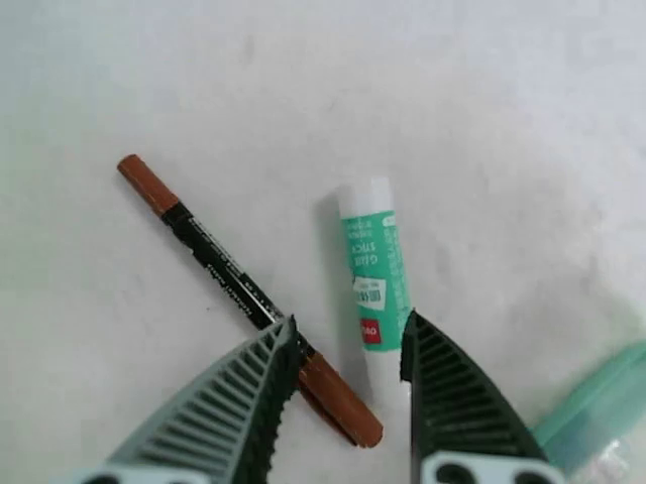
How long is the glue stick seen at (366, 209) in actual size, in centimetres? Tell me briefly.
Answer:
The maximum extent of the glue stick seen at (366, 209) is roughly 9.5 cm.
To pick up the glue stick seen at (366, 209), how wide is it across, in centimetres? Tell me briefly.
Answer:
The width of the glue stick seen at (366, 209) is 2.0 cm.
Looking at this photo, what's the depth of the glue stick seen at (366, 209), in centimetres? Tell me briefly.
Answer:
Looking through the camera, the glue stick seen at (366, 209) is about 17.0 cm away.
